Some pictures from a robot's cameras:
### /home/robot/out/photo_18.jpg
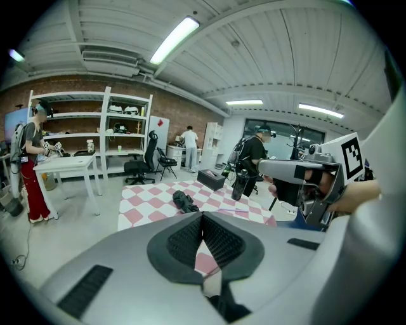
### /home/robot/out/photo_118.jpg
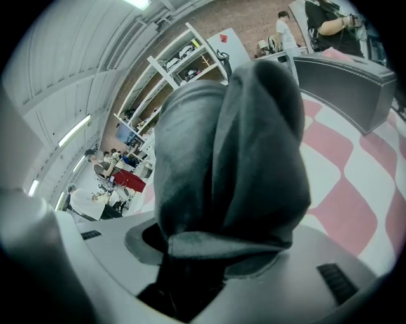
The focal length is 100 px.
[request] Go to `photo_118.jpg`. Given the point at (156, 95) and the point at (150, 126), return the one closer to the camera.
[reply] the point at (156, 95)
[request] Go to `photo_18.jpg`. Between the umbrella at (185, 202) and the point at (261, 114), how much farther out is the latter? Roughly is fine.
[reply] 3.3 meters
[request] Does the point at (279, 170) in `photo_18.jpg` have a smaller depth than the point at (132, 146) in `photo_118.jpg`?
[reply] yes
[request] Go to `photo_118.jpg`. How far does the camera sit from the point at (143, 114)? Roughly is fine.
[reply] 3.0 meters
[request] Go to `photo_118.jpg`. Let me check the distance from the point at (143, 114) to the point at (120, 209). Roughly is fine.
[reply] 3.5 meters
